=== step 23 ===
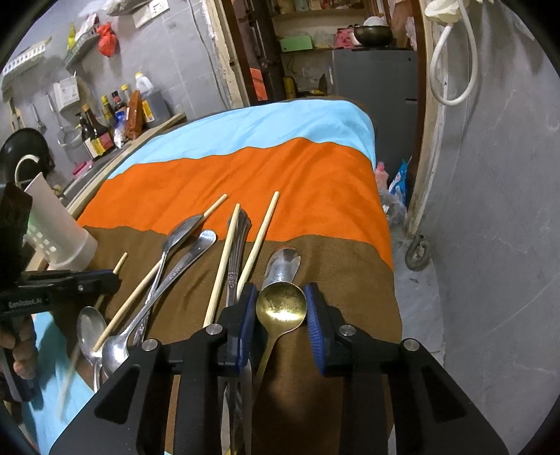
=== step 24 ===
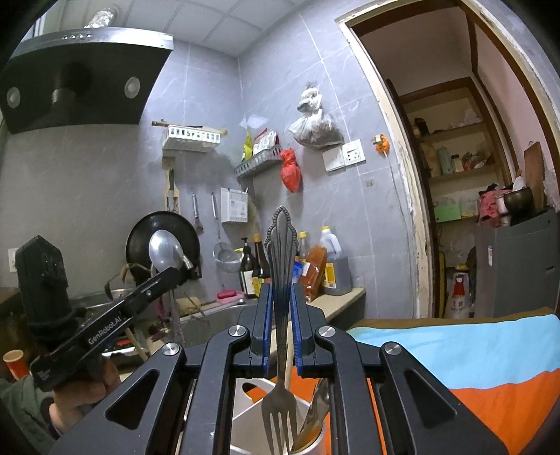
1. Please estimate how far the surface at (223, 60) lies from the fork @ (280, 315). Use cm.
About 162 centimetres.
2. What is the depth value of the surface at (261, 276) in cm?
About 83 centimetres.
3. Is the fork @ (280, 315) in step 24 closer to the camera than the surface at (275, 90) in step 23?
Yes.
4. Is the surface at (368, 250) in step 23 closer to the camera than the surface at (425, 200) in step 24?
Yes.
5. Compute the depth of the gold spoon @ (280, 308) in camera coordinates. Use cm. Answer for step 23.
About 11 centimetres.
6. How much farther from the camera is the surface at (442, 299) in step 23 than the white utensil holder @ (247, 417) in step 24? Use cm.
58 centimetres.
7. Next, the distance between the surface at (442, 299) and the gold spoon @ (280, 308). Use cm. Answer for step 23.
About 95 centimetres.
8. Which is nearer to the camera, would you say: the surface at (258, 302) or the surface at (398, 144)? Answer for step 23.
The surface at (258, 302).
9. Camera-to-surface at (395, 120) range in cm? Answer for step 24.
About 61 centimetres.
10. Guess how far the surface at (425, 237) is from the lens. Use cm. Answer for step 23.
About 90 centimetres.
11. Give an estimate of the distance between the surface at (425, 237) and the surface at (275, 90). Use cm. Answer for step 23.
About 130 centimetres.
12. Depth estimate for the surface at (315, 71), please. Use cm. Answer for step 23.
About 143 centimetres.
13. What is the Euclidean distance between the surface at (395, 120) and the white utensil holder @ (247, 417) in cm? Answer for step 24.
About 85 centimetres.
